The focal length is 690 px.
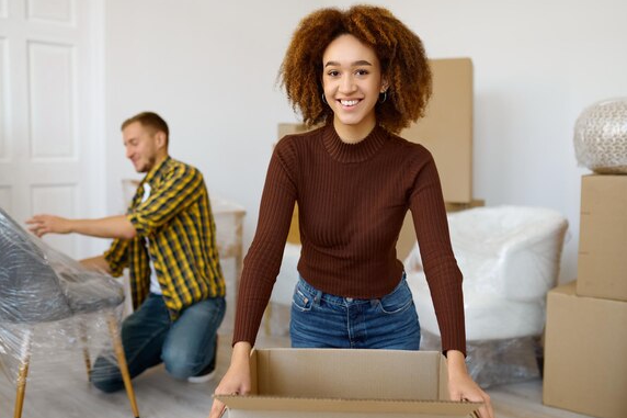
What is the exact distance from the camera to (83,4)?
10.9ft

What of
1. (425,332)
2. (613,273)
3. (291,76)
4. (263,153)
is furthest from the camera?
(263,153)

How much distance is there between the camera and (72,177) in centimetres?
335

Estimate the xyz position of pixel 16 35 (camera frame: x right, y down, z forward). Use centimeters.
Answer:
(-134, -79, 310)

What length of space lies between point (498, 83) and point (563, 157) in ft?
1.67

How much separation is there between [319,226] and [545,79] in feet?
8.10

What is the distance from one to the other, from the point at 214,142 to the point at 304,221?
2.69m

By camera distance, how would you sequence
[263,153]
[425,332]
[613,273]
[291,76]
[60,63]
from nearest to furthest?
[291,76], [613,273], [425,332], [60,63], [263,153]

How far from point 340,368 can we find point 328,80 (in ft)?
1.59

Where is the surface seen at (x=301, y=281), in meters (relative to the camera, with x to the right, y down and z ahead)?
(-0.02, 0.14, 1.35)

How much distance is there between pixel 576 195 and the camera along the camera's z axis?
3.26m

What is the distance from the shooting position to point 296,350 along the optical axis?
1005mm

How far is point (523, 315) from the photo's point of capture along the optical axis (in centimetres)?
253

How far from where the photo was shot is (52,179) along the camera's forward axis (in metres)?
3.27

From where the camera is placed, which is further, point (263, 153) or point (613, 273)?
point (263, 153)

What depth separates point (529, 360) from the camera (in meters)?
2.74

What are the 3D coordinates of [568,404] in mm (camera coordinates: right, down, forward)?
(879, 673, 2384)

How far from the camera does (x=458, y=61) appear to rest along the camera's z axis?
3057mm

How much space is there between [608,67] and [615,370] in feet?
4.87

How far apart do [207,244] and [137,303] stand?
40cm

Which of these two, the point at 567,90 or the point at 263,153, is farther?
the point at 263,153

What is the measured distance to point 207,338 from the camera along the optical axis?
2416 millimetres

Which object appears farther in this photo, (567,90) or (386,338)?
(567,90)
